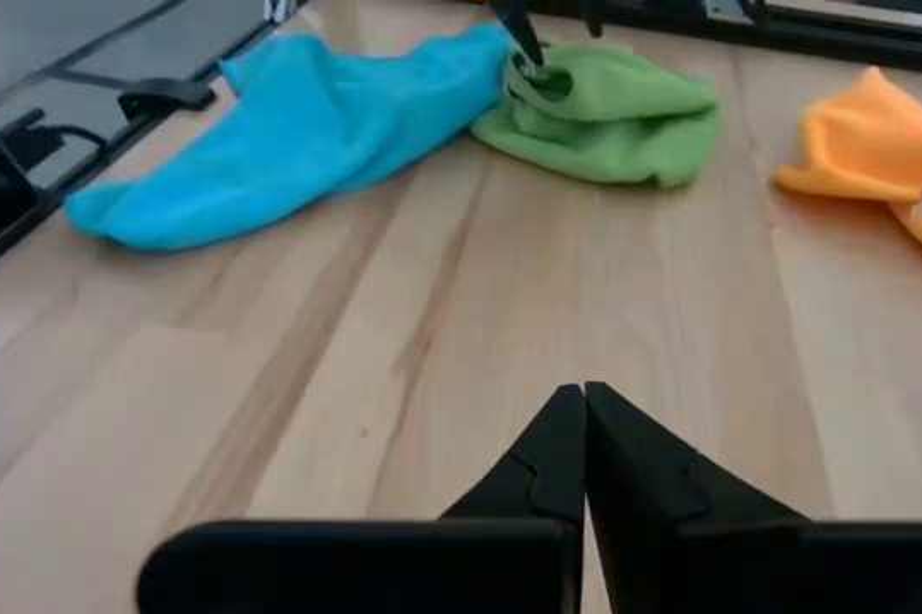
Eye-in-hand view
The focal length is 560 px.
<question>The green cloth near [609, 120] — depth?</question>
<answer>35.8 centimeters</answer>
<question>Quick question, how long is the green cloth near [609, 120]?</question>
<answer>14.7 centimeters</answer>
